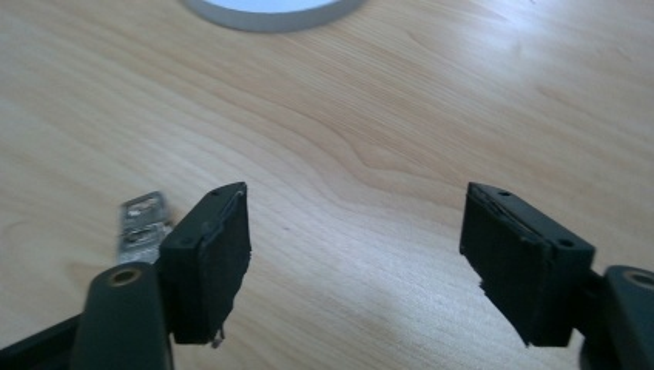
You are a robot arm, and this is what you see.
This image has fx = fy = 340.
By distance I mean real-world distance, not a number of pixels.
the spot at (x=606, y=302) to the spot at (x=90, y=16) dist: 0.317 metres.
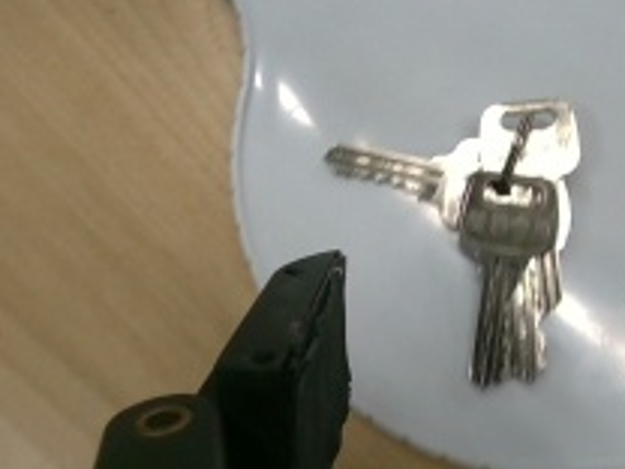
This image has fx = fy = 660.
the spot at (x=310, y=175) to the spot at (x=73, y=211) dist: 0.072 metres.
